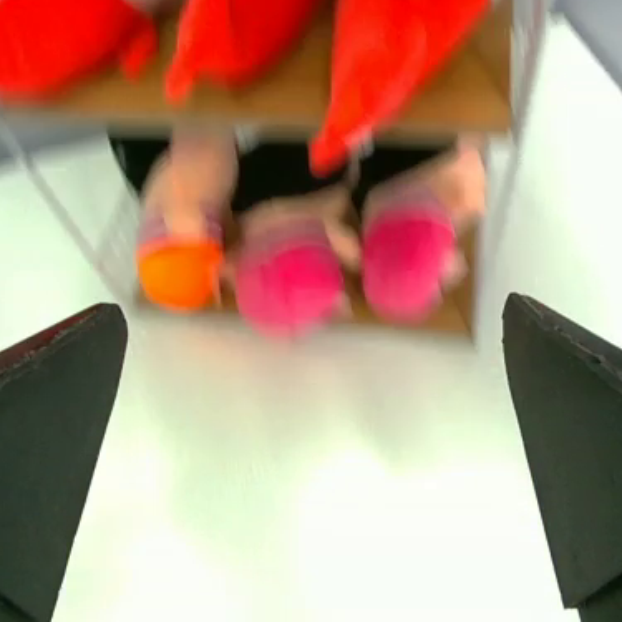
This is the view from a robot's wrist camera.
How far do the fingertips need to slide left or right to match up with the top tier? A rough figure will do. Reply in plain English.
7 cm to the right to line up with the top tier.
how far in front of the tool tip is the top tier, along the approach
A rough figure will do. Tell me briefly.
Still 18 cm.
